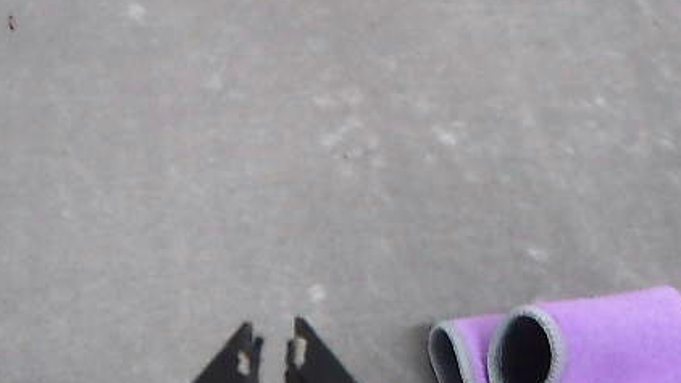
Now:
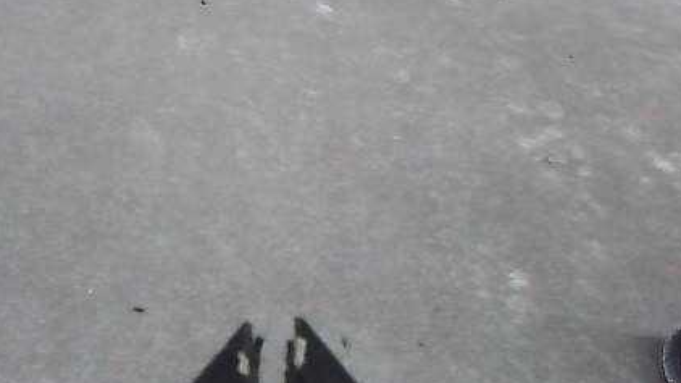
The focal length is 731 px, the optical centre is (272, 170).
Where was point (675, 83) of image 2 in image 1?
[464, 37]
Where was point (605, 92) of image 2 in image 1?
[401, 63]
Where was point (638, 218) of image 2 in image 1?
[420, 203]
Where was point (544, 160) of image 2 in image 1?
[343, 157]
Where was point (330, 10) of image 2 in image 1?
[142, 12]
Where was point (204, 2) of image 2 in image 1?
[12, 27]
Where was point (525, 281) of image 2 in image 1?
[323, 294]
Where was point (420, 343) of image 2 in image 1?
hidden
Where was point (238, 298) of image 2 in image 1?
[74, 375]
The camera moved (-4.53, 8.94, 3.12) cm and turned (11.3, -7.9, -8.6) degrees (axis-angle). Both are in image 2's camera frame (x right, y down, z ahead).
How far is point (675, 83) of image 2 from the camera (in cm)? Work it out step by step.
Same point in image 1: (464, 37)
Lens distortion: small
Corrected for the turn = (464, 37) rotated by (-11.3, 7.9, 8.6) degrees = (581, 218)
Shift in y = 218 - 83 = 135 px
Pixels from centre = 218 - 170 = 48 px
Depth = (focal length * move down - pixels from centre * move ahead) / shift = (731 * 8.94 - 48 * 3.12) / 135 = (6535.14 - 149.76) / 135 = 6385.38 / 135 = 47.3 cm
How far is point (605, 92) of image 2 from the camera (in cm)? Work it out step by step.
Same point in image 1: (401, 63)
Lens distortion: small
Corrected for the turn = (401, 63) rotated by (-11.3, 7.9, 8.6) degrees = (511, 235)
Shift in y = 235 - 92 = 143 px
Pixels from centre = 235 - 170 = 65 px
Depth = (focal length * move down - pixels from centre * move ahead) / shift = (731 * 8.94 - 65 * 3.12) / 143 = (6535.14 - 202.8) / 143 = 6332.34 / 143 = 44.3 cm
